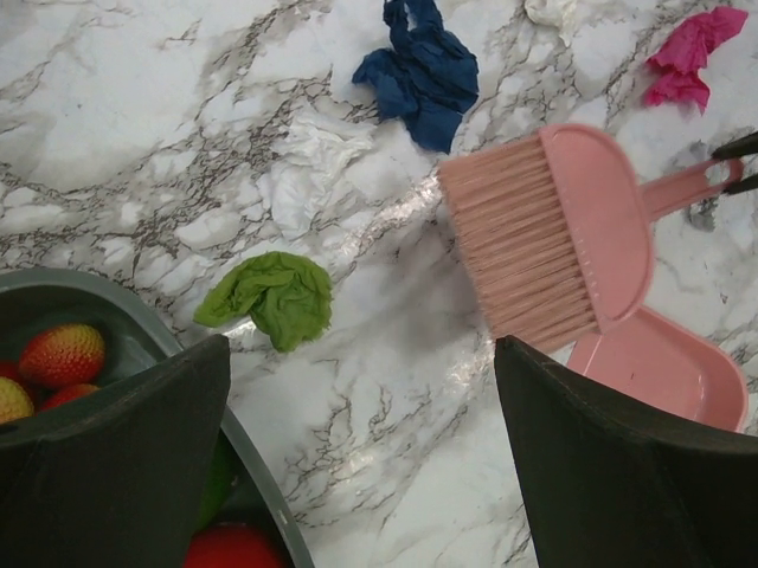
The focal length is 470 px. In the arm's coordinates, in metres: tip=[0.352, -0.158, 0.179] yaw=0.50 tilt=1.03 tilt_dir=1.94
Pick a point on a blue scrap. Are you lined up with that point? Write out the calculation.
Blue scrap: pixel (424, 83)
Spot straight below the gripper: (322, 351)
Error right in the picture: about 0.064 m
Error up in the picture: about 0.180 m
Picture right, in the arm's axes = (cos(yaw), sin(yaw)) = (cos(0.50), sin(0.50)) = (0.878, 0.479)
Picture up, in the arm's axes = (-sin(yaw), cos(yaw)) = (-0.479, 0.878)
Move = error right * picture right + error up * picture up = 0.064 * (0.878, 0.479) + 0.180 * (-0.479, 0.878) = (-0.030, 0.189) m
New position = tip + move = (0.352, -0.158) + (-0.030, 0.189) = (0.322, 0.031) m
Distance to move = sqrt((-0.030)^2 + 0.189^2) = 0.191 m
Lined up (within 0.02 m)? 0.191 >= 0.02, so no
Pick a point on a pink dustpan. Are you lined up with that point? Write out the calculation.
Pink dustpan: pixel (648, 360)
Spot straight below the gripper: (322, 351)
Error right in the picture: about 0.247 m
Error up in the picture: about -0.009 m
Picture right, in the arm's axes = (cos(yaw), sin(yaw)) = (cos(0.50), sin(0.50)) = (0.878, 0.479)
Picture up, in the arm's axes = (-sin(yaw), cos(yaw)) = (-0.479, 0.878)
Move = error right * picture right + error up * picture up = 0.247 * (0.878, 0.479) + (-0.009) * (-0.479, 0.878) = (0.221, 0.110) m
New position = tip + move = (0.352, -0.158) + (0.221, 0.110) = (0.573, -0.048) m
Distance to move = sqrt(0.221^2 + 0.110^2) = 0.247 m
Lined up (within 0.02 m)? 0.247 >= 0.02, so no
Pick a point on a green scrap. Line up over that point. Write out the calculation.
Green scrap: pixel (280, 289)
Spot straight below the gripper: (322, 351)
Error right in the picture: about -0.028 m
Error up in the picture: about 0.038 m
Picture right, in the arm's axes = (cos(yaw), sin(yaw)) = (cos(0.50), sin(0.50)) = (0.878, 0.479)
Picture up, in the arm's axes = (-sin(yaw), cos(yaw)) = (-0.479, 0.878)
Move = error right * picture right + error up * picture up = -0.028 * (0.878, 0.479) + 0.038 * (-0.479, 0.878) = (-0.043, 0.020) m
New position = tip + move = (0.352, -0.158) + (-0.043, 0.020) = (0.309, -0.138) m
Distance to move = sqrt((-0.043)^2 + 0.020^2) = 0.047 m
Lined up to begin with (within 0.02 m)? 0.047 >= 0.02, so no
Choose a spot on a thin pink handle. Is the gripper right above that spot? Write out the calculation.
Thin pink handle: pixel (669, 194)
Spot straight below the gripper: (322, 351)
Error right in the picture: about 0.195 m
Error up in the picture: about 0.090 m
Picture right, in the arm's axes = (cos(yaw), sin(yaw)) = (cos(0.50), sin(0.50)) = (0.878, 0.479)
Picture up, in the arm's axes = (-sin(yaw), cos(yaw)) = (-0.479, 0.878)
Move = error right * picture right + error up * picture up = 0.195 * (0.878, 0.479) + 0.090 * (-0.479, 0.878) = (0.128, 0.172) m
New position = tip + move = (0.352, -0.158) + (0.128, 0.172) = (0.480, 0.014) m
Distance to move = sqrt(0.128^2 + 0.172^2) = 0.214 m
Lined up (within 0.02 m)? 0.214 >= 0.02, so no
